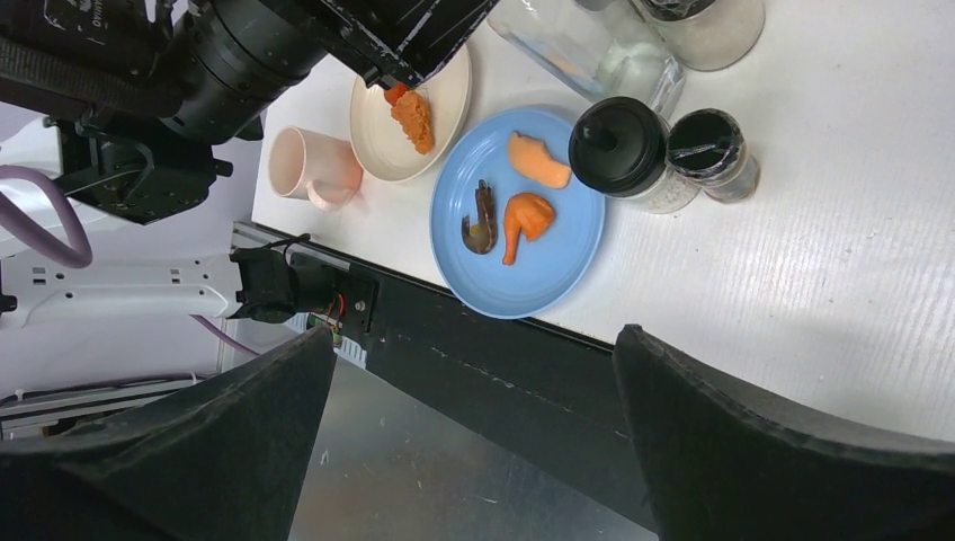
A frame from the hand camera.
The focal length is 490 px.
Q1. Is the tool tip closer to the blue plate located at (508,292) or the black-lidded jar located at (618,138)?
A1. the black-lidded jar

